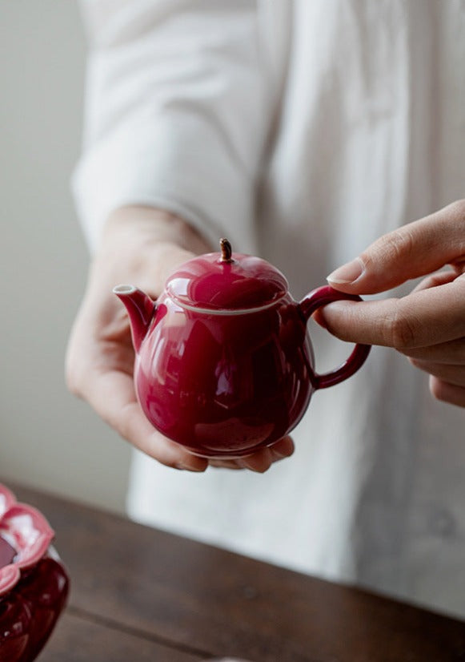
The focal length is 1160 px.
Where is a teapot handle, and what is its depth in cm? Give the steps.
Pixel: (358, 349)
Opposite edges: (321, 287), (343, 380)
Size in the image = sqrt((343 - 321)^2 + (380 - 287)^2) = 96 px
Physical size: about 4.2 cm
Depth = focal length * physical size / size in the image = 1160 * 4.2 / 96 = 50.8 cm
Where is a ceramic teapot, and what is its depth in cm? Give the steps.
Pixel: (226, 354)
Opposite edges: (133, 335), (349, 376)
Size in the image = sqrt((349 - 133)^2 + (376 - 335)^2) = 220 px
Physical size: about 9.2 cm
Depth = focal length * physical size / size in the image = 1160 * 9.2 / 220 = 48.5 cm
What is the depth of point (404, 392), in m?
0.714
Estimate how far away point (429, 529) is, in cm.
73.6
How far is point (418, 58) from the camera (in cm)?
65.8
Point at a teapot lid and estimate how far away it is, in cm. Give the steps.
Pixel: (226, 282)
Opposite edges: (167, 282), (286, 280)
Size in the image = sqrt((286 - 167)^2 + (282 - 280)^2) = 119 px
Physical size: about 4.9 cm
Depth = focal length * physical size / size in the image = 1160 * 4.9 / 119 = 47.8 cm
